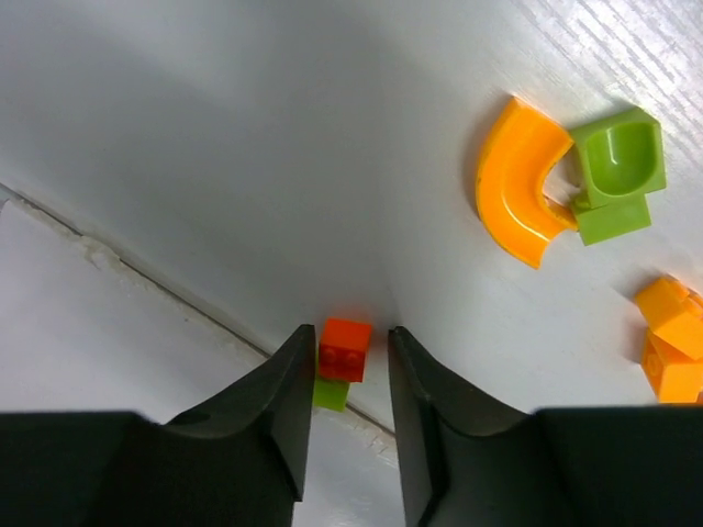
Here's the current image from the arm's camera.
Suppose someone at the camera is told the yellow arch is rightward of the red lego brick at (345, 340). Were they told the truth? yes
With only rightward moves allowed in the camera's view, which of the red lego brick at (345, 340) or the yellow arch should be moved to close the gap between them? the red lego brick
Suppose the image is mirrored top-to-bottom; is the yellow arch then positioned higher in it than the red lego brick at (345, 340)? no
